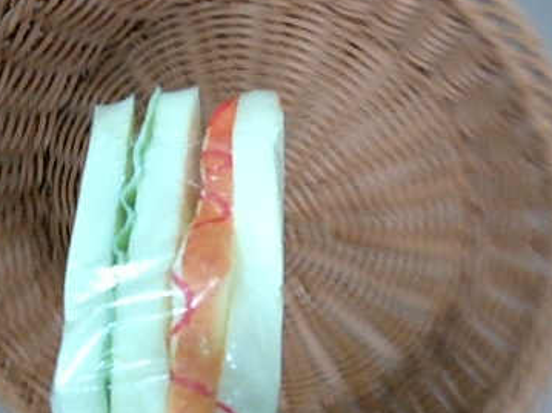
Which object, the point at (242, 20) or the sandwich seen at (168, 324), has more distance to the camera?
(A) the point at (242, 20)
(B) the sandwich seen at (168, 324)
A

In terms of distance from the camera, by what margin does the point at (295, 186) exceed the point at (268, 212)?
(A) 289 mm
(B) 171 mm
B

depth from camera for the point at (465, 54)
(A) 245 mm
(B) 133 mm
A

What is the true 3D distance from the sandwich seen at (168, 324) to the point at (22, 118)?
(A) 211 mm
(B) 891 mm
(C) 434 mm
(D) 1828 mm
A

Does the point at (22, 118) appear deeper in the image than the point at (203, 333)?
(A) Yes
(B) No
A

